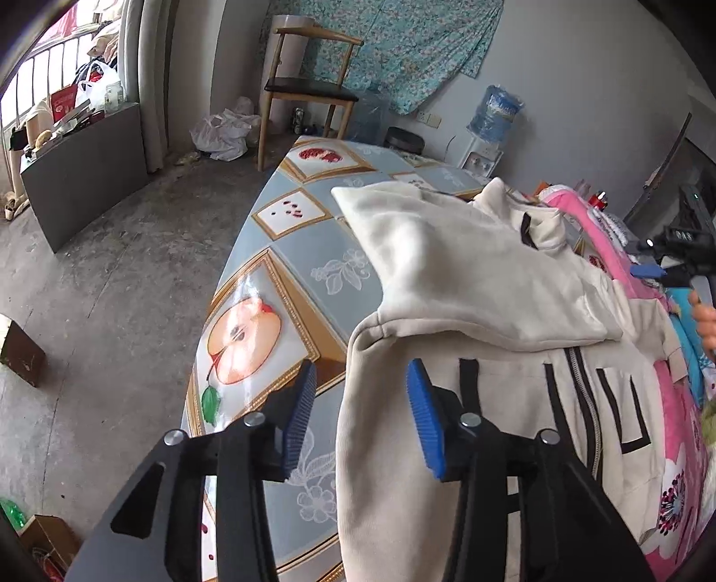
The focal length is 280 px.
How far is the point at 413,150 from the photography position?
1.364 metres

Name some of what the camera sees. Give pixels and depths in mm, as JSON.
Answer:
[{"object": "jacket", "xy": [483, 278], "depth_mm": 243}]

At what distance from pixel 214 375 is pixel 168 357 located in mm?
537

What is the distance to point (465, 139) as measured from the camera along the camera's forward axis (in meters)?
1.484

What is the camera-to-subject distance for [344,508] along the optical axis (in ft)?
0.378

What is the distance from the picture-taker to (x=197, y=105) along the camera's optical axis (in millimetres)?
926

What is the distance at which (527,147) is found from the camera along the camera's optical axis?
1510mm

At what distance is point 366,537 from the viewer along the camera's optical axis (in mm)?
105

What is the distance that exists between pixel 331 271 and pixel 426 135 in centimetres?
181.9

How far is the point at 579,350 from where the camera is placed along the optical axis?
23.6 cm

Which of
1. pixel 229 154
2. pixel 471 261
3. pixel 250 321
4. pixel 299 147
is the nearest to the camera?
pixel 250 321

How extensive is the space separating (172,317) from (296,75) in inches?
58.25

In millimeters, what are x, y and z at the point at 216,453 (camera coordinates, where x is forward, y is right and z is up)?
(67, -44, -47)

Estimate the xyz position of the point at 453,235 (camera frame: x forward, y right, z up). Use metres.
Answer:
(0.266, 0.098, 0.068)

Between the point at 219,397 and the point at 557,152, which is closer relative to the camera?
the point at 219,397

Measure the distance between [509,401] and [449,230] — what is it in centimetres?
17.6

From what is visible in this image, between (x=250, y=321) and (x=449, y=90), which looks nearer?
(x=250, y=321)

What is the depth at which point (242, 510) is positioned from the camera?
4.5 cm
